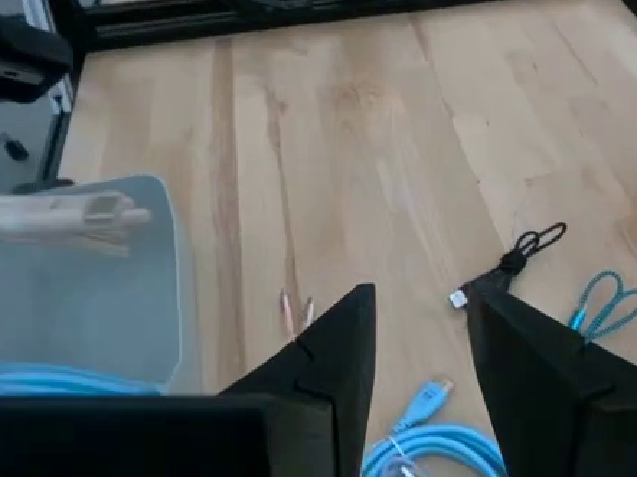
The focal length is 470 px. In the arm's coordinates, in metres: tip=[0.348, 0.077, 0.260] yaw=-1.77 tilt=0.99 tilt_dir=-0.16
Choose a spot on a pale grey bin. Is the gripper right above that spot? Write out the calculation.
Pale grey bin: at (75, 309)
Going straight down, the gripper lands at: (415, 471)
Error right in the image ≈ -0.281 m
Error up in the image ≈ 0.119 m
Image right, in the arm's axes = (cos(yaw), sin(yaw)) = (cos(-1.77), sin(-1.77)) = (-0.198, -0.980)
Image up, in the arm's axes = (-sin(yaw), cos(yaw)) = (0.980, -0.198)
Move = error right × image right + error up × image up = -0.281 × (-0.198, -0.980) + 0.119 × (0.980, -0.198) = (0.172, 0.252) m
Goal = tip + move = (0.348, 0.077) + (0.172, 0.252) = (0.520, 0.329) m
Length of the move = √(0.172² + 0.252²) = 0.305 m
Lined up (within 0.02 m)? 0.305 ≥ 0.02, so no
